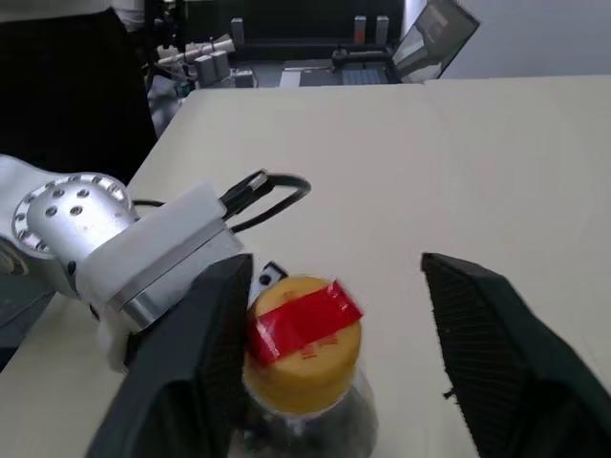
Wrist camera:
the yellow-and-red cap at (303, 330) distance from viewpoint (mm): 87
nearer the camera, the point at (83, 212) or the point at (277, 388): point at (277, 388)
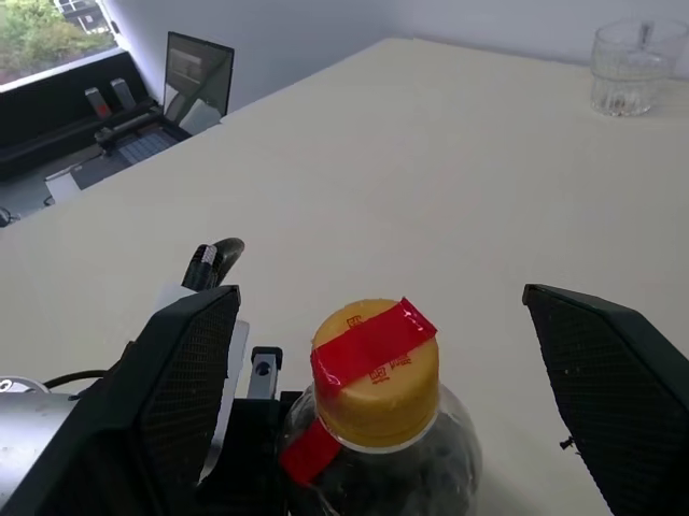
the yellow-and-red cap at (375, 359) distance from viewpoint (mm): 94
nearer the camera, the point at (27, 419) or the point at (360, 438): point at (360, 438)
